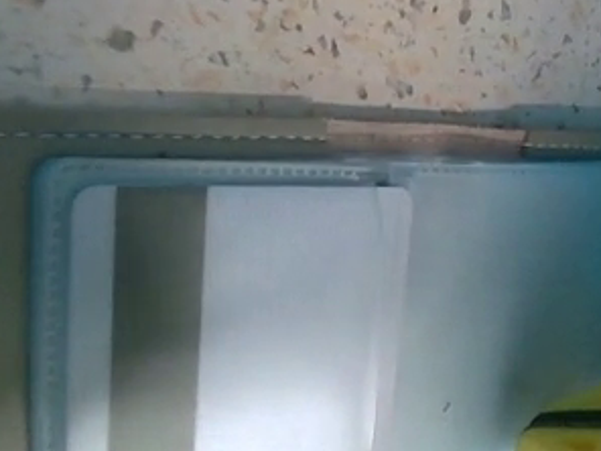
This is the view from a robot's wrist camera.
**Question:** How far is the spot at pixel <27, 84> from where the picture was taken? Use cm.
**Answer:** approximately 10.7 cm

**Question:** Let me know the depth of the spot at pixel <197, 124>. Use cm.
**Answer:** approximately 12.0 cm

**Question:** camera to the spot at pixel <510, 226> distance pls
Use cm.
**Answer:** approximately 14.6 cm

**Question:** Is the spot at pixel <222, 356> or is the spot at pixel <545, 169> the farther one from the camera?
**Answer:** the spot at pixel <545, 169>

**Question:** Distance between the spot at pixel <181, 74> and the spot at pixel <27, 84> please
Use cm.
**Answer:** approximately 2.2 cm

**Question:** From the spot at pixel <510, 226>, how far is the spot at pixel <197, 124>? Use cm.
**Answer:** approximately 6.2 cm

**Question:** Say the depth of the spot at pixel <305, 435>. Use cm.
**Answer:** approximately 12.9 cm

